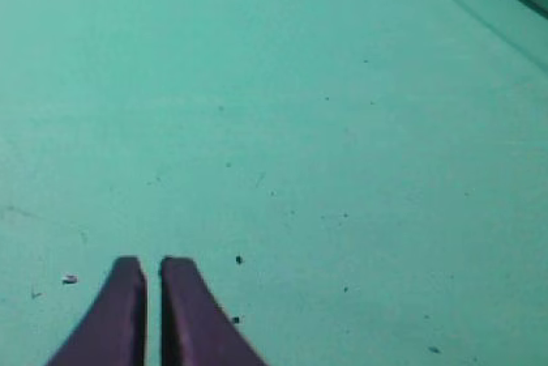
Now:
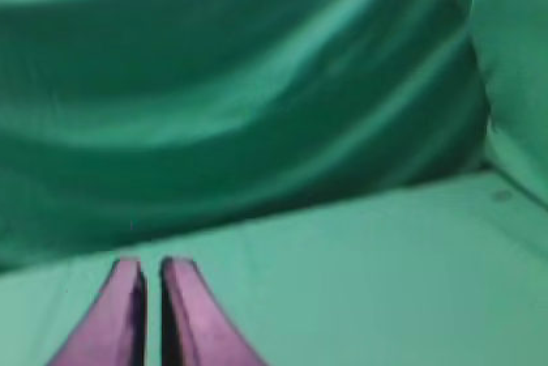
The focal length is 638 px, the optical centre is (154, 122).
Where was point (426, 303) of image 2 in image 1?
out of view
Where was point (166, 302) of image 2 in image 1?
on the gripper
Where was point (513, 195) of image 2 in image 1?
out of view
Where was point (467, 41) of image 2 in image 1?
out of view
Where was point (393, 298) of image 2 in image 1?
out of view
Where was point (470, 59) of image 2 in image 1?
out of view
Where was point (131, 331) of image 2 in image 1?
on the gripper
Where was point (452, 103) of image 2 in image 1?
out of view
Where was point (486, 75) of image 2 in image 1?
out of view
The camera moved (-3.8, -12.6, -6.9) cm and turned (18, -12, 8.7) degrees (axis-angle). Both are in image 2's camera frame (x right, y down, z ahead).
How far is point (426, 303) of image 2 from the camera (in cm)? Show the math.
Match in image 1: out of view, so can't triangulate
Depth by eye ≈ 54.6 cm
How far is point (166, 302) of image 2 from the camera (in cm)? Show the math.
Match in image 1: it moves with the camera, so can't triangulate
Depth by eye ≈ 9.7 cm
